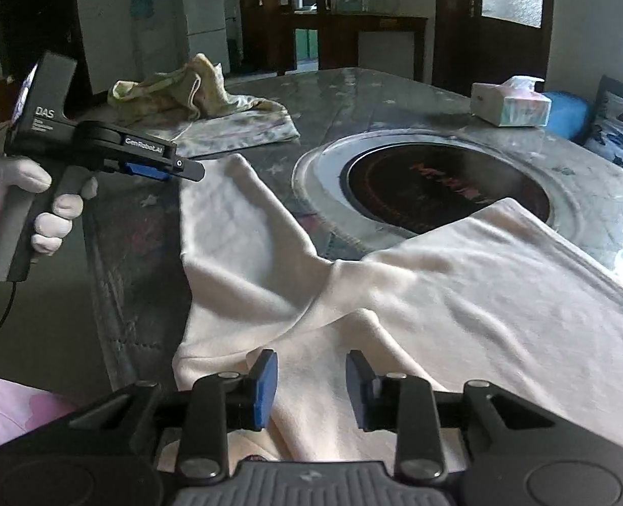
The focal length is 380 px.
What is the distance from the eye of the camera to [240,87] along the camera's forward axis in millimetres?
756

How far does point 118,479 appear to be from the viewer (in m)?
0.046

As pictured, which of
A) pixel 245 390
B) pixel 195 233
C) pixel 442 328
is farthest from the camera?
pixel 195 233

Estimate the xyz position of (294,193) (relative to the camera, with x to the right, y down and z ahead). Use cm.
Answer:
(-1.7, -5.8, 36.4)

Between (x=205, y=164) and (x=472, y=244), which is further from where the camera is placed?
(x=205, y=164)

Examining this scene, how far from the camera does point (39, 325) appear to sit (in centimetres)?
114.3

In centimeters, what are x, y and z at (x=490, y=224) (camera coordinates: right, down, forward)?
(15.7, -2.6, 30.4)

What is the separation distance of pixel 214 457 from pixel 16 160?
0.936 feet

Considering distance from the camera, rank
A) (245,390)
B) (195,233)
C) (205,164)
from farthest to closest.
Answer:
(205,164) → (195,233) → (245,390)

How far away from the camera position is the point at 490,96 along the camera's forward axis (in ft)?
1.725

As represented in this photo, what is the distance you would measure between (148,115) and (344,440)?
596 mm

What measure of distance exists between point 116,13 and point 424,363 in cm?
501.1

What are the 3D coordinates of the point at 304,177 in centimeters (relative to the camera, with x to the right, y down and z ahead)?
(-0.8, -8.1, 39.3)

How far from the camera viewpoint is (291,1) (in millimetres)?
3789

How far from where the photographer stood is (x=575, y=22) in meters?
1.341

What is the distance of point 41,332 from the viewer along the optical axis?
1119 millimetres

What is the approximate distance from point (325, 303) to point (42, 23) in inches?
202.89

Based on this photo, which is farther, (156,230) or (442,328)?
(156,230)

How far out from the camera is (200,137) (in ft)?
1.604

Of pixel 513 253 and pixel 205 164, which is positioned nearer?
pixel 513 253

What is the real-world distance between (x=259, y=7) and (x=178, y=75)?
4.415 metres

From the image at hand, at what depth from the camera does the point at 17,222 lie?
0.230 metres

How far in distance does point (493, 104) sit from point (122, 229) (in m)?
0.557
